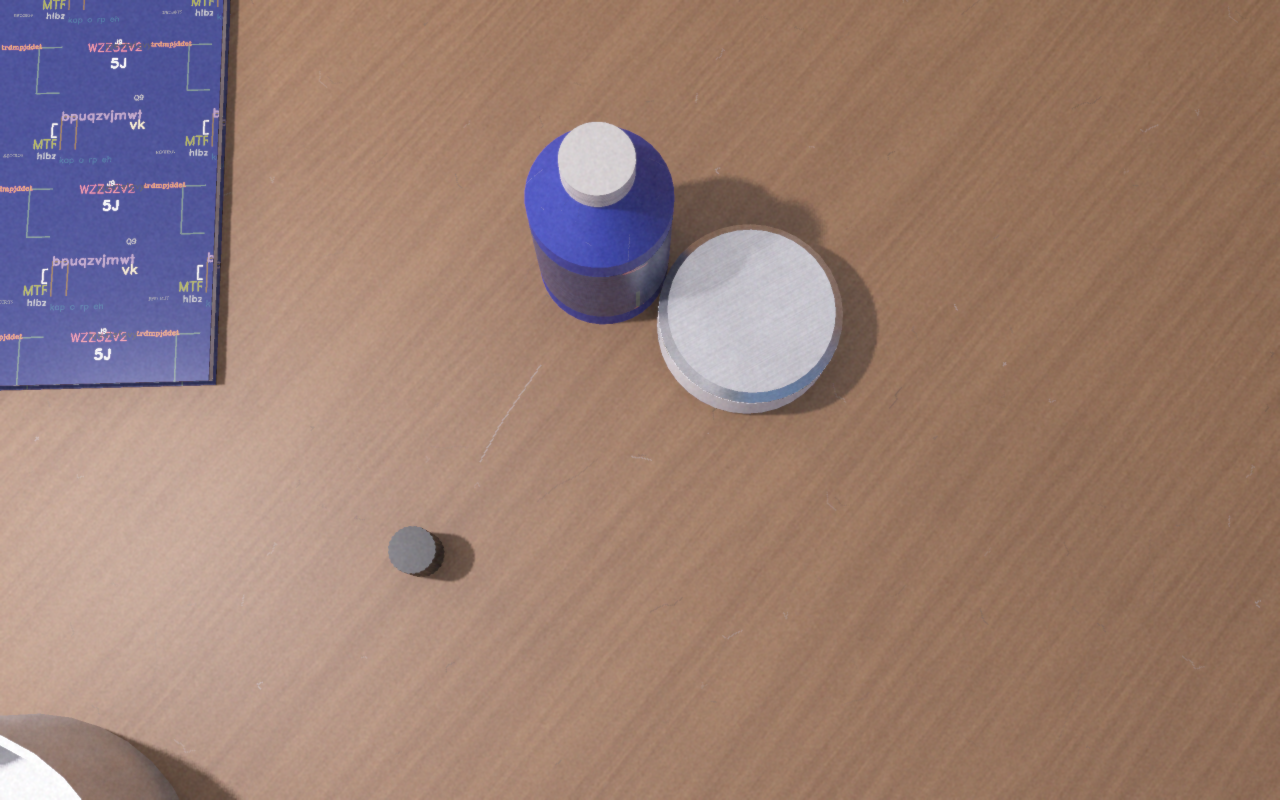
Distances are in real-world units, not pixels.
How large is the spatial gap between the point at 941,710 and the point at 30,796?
1.352 ft

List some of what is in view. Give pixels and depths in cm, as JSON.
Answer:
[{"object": "can", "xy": [748, 318], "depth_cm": 57.9}, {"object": "cap", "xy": [416, 551], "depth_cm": 56.5}]

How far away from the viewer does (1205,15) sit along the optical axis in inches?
25.49

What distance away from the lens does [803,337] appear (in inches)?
22.74

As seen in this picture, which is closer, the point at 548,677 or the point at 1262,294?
the point at 548,677

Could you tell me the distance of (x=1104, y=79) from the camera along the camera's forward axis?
2.101 ft

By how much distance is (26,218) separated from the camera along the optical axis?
610 millimetres

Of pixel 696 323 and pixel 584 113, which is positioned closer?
pixel 696 323

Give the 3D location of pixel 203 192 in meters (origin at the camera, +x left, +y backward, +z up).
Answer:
(0.211, -0.613, 0.100)

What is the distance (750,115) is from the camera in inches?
25.01

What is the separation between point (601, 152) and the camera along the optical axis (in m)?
0.488

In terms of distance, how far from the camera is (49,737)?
516 millimetres

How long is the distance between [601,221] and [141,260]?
0.245m

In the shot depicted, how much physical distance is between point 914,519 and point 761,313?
0.401 ft

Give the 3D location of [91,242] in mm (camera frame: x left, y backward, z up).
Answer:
(263, -608, 76)

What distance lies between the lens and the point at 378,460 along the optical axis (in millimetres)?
601

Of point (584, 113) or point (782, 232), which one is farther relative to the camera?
point (584, 113)

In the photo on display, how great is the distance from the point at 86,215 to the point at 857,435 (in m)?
0.385
